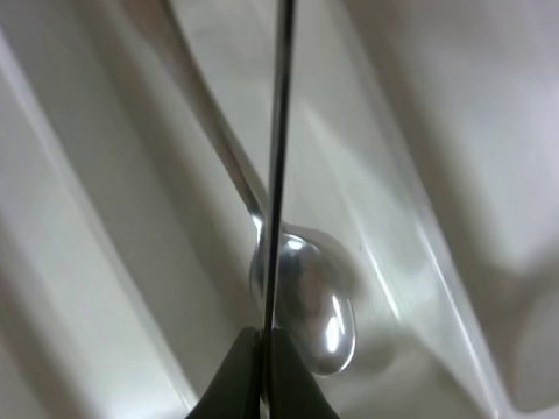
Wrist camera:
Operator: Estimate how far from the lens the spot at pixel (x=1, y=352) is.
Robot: From the lens, the spot at pixel (x=1, y=352) is about 17.8 centimetres away.
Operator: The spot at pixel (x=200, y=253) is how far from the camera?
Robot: The camera sees the spot at pixel (x=200, y=253) at a depth of 17.5 centimetres.
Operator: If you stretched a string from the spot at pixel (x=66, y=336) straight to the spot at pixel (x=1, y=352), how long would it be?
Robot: The straight-line distance between the spot at pixel (x=66, y=336) and the spot at pixel (x=1, y=352) is 3.3 centimetres.
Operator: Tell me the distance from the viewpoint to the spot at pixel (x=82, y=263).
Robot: From the viewpoint of this photo, the spot at pixel (x=82, y=263) is 17.7 centimetres away.
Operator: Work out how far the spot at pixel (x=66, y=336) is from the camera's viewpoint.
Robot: The estimated depth of the spot at pixel (x=66, y=336) from the camera is 18.0 centimetres.
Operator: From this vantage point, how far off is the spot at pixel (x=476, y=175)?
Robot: The spot at pixel (x=476, y=175) is at a depth of 17.5 centimetres.
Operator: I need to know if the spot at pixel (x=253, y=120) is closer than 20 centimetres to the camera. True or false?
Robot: true
